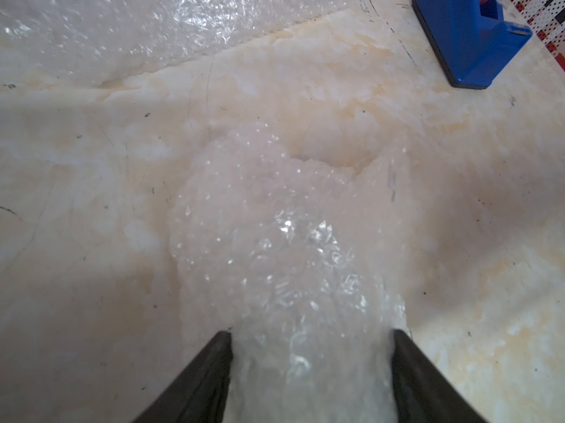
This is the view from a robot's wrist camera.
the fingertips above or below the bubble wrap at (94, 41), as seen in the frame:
below
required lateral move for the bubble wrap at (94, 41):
left
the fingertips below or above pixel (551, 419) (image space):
above
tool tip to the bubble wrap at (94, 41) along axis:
0.095 metres
